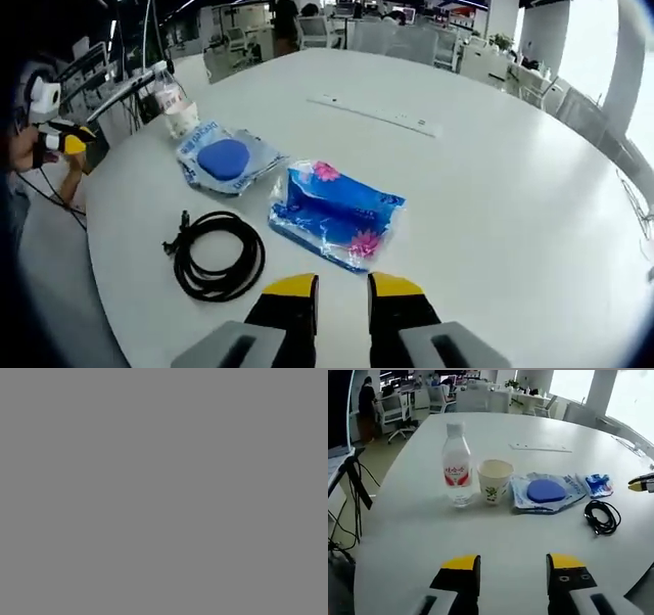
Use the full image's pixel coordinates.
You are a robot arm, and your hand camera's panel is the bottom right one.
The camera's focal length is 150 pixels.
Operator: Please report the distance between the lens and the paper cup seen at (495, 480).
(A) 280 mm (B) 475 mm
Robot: A
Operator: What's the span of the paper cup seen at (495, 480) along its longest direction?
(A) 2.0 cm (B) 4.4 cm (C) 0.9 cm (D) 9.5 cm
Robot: D
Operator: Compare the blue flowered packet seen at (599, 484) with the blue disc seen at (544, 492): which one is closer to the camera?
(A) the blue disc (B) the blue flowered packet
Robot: A
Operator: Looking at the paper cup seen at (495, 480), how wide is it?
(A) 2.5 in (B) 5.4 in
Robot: A
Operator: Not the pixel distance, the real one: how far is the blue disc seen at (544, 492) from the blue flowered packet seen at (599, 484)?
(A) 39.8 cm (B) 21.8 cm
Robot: B
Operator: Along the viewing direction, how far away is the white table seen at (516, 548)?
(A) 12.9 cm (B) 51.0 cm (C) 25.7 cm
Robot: C
